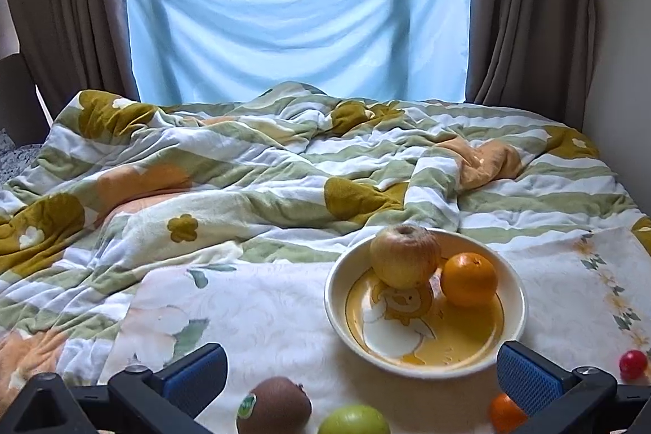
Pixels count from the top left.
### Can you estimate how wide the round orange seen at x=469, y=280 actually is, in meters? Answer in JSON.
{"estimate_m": 0.06}

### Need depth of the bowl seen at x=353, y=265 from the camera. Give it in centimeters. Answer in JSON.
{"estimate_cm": 44}

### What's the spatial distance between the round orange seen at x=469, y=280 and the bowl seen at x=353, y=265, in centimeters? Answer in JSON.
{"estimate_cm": 12}

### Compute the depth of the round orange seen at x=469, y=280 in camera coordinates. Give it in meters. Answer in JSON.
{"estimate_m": 0.39}

